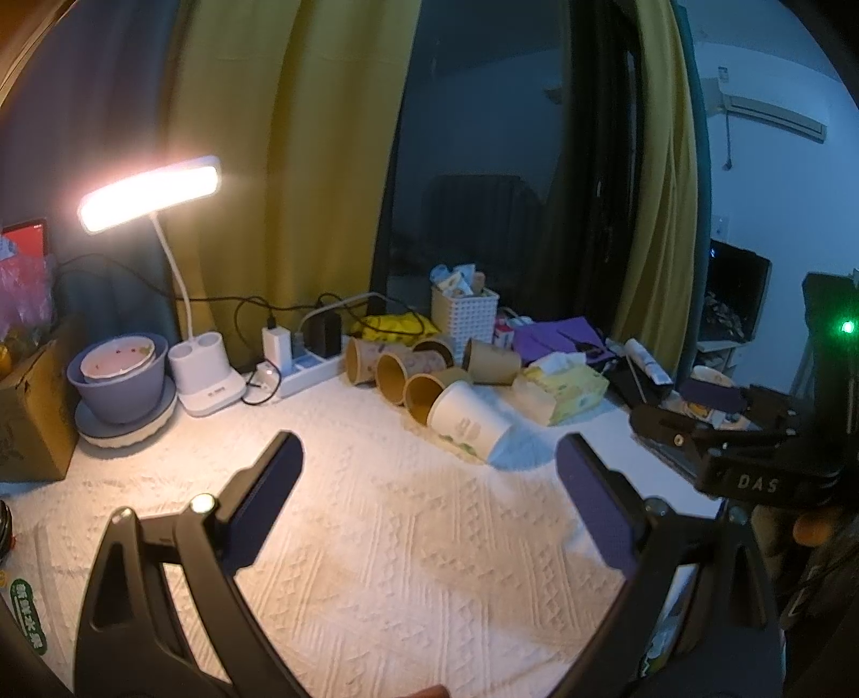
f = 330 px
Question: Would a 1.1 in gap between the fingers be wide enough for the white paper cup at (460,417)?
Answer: no

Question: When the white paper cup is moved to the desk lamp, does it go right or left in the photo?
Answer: left

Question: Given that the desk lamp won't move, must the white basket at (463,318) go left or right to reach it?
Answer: left

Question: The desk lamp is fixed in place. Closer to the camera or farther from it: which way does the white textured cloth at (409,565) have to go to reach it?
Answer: farther

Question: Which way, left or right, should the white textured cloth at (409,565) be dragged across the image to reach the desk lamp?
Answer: left

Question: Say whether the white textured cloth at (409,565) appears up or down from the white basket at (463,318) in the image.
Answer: down

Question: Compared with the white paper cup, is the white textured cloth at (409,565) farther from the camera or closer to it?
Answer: closer

